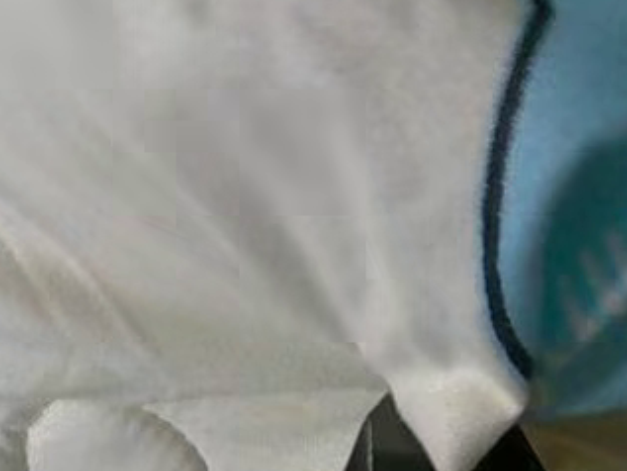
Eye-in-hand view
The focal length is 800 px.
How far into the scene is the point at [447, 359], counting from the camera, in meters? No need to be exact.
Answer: 0.08 m
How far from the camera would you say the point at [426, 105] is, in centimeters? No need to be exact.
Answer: 7 cm
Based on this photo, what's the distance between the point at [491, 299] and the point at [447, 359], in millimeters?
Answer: 8 mm
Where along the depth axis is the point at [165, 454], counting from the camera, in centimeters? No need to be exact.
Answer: 12 cm
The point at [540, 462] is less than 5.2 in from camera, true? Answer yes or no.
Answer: yes
